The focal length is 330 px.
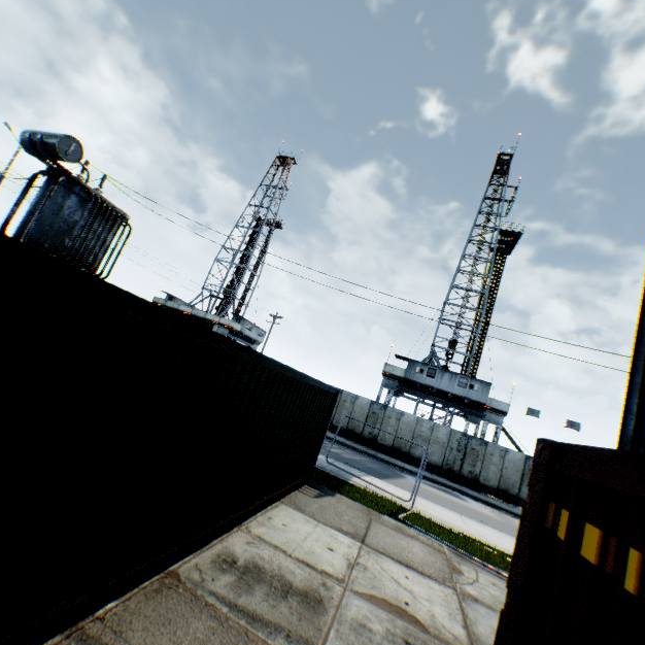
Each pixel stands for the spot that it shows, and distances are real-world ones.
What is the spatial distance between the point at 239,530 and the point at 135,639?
2.83 metres

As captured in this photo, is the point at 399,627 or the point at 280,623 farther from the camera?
the point at 399,627

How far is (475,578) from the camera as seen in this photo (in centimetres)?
754

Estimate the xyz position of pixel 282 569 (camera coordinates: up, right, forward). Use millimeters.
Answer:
(-3881, -624, 5172)

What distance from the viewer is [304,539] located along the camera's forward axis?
21.1 feet

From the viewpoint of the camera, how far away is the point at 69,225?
10950mm

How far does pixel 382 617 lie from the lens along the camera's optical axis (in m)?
4.86

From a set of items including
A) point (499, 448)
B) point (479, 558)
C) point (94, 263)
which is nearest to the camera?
point (479, 558)

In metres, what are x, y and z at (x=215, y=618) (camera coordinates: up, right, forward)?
(-3.37, -1.21, 3.74)

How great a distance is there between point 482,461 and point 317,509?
19226mm

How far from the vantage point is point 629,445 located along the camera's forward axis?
11.2 ft

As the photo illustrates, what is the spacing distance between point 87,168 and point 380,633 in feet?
47.2

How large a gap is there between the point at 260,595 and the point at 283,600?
0.34 metres

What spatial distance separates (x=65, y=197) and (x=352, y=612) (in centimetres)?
1336

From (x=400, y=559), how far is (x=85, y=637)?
6.03m

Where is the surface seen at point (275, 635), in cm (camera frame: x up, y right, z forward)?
(-363, -54, 381)

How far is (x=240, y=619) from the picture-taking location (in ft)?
12.7

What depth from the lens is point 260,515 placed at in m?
6.77

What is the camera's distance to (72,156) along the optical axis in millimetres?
10256

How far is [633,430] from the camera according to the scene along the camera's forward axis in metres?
3.43

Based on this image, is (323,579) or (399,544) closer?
(323,579)

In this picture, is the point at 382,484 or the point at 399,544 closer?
the point at 399,544

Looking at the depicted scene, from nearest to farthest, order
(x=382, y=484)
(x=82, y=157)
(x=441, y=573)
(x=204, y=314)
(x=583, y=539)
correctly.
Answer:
(x=583, y=539) < (x=441, y=573) < (x=82, y=157) < (x=382, y=484) < (x=204, y=314)
